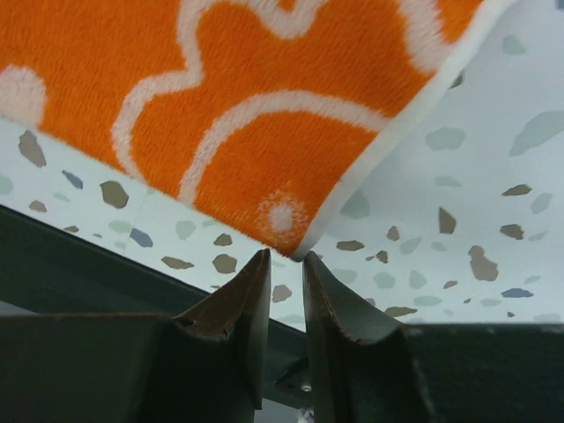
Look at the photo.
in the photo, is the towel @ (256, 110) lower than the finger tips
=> no
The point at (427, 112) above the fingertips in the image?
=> yes
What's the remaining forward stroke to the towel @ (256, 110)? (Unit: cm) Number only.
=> 1.3
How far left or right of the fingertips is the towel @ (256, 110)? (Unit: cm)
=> left: 0.9
